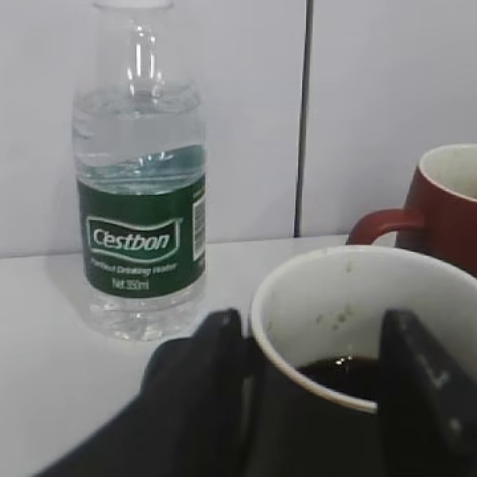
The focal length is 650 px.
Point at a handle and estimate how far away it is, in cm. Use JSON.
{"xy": [391, 220], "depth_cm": 29.9}
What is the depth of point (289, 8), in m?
0.36
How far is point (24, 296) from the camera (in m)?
0.35
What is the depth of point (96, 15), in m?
0.34
